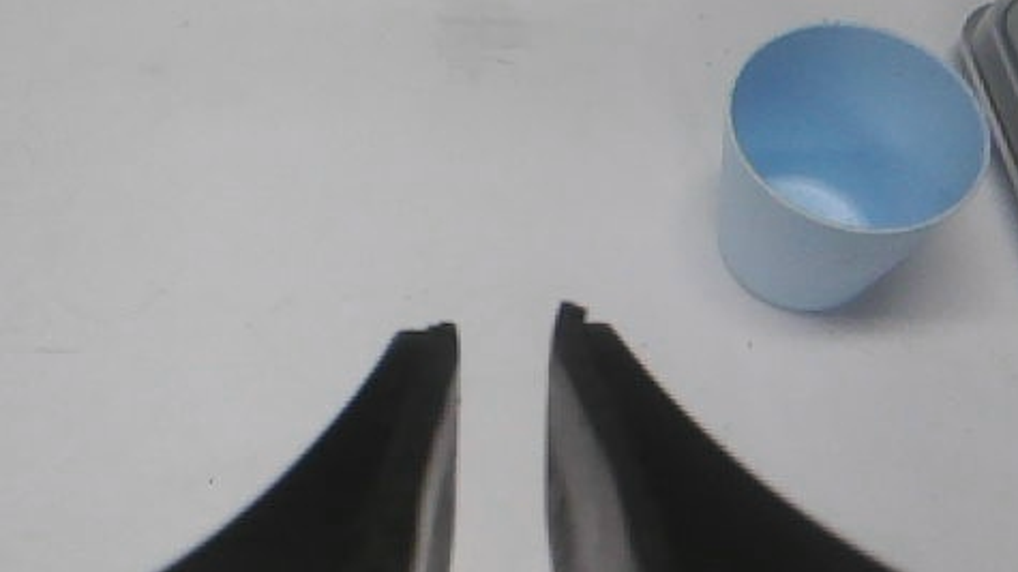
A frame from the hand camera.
From the image, the width of the cup is estimated at 9.6 centimetres.
The camera sees the cup at a depth of 36.9 centimetres.
